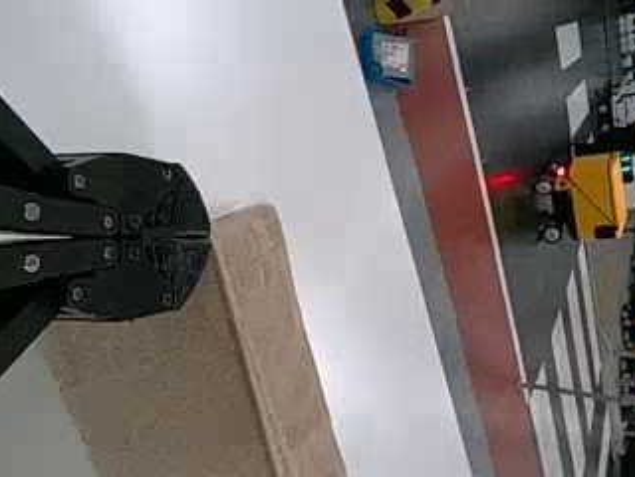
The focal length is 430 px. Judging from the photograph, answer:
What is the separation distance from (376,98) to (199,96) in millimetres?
1843

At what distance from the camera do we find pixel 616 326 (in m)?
7.434

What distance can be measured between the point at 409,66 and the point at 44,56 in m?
1.974

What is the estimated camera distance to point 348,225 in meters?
0.471

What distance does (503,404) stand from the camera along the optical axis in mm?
3135

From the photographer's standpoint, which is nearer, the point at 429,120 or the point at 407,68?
the point at 407,68

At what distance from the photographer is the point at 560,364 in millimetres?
4482

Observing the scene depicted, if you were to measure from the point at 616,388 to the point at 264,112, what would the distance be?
8603mm

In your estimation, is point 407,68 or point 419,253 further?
point 419,253

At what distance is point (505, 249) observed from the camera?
3.403 metres

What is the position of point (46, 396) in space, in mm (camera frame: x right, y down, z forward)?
(-162, 95, 271)

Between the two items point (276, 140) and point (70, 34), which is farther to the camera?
point (276, 140)

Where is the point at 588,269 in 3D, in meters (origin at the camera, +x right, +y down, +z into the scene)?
(3.959, 0.451, 5.944)

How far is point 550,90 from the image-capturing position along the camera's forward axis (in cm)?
496.0

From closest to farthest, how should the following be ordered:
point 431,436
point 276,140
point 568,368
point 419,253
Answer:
point 276,140
point 431,436
point 419,253
point 568,368

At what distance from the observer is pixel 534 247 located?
13.309 feet

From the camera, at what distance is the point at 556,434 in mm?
4145

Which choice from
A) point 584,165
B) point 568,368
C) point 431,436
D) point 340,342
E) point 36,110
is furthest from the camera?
point 568,368

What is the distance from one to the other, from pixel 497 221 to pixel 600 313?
4508 millimetres

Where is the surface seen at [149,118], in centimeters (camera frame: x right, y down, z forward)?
(-11.7, -8.5, 31.2)

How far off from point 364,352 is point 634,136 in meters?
9.393

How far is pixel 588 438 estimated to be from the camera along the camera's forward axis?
17.045 ft

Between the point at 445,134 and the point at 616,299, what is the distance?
7.066 metres
